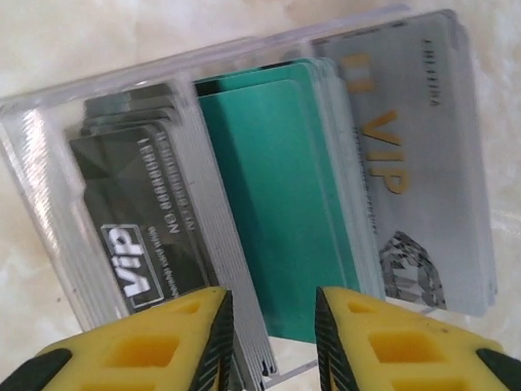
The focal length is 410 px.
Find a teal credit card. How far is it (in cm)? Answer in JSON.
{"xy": [263, 113], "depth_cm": 10.8}
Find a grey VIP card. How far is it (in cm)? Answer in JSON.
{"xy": [399, 67], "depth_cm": 11.1}
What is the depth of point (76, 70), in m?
0.135
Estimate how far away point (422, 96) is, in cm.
11.0
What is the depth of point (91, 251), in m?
0.142
